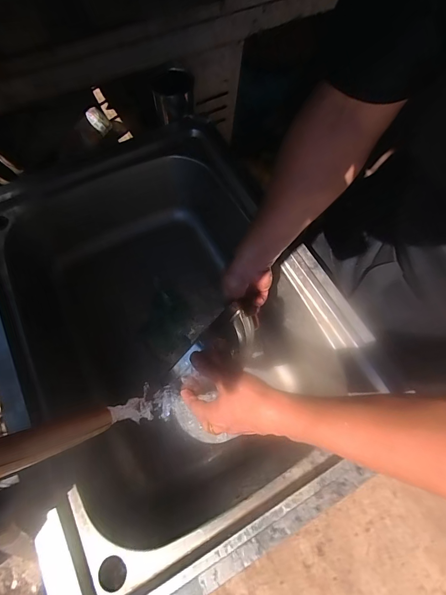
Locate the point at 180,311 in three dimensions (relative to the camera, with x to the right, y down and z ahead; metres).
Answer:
(-0.094, 0.023, 0.688)

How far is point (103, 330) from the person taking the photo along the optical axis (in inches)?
25.59

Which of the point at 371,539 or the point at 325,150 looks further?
the point at 371,539

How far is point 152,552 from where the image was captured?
0.404 meters

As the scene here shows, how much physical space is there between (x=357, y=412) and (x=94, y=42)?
67.8 cm

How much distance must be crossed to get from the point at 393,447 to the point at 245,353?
217mm

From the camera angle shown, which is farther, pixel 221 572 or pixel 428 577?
pixel 428 577

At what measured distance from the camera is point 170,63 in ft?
2.040

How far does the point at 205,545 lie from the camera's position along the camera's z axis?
0.401 meters

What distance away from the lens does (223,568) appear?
394 millimetres

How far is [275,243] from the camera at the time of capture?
405 millimetres

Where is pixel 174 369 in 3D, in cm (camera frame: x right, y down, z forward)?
(-6.5, 8.9, 43.1)

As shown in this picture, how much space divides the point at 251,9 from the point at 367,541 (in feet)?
4.599

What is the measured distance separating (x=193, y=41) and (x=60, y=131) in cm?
102.9

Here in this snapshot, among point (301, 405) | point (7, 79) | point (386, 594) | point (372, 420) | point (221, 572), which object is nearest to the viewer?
point (372, 420)

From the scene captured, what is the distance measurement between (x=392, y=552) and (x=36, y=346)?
1123 mm

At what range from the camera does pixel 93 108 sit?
4.383 feet

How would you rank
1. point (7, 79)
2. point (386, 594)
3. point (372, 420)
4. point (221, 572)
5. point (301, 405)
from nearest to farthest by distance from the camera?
point (372, 420) → point (301, 405) → point (221, 572) → point (7, 79) → point (386, 594)

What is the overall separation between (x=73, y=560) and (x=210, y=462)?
9.11 inches

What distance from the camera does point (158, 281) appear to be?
69.6 centimetres

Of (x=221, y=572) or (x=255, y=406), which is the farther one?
(x=221, y=572)

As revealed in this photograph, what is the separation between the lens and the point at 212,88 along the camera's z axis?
2.436 feet

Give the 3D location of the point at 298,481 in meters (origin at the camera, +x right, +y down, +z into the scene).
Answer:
(0.088, 0.217, 0.428)
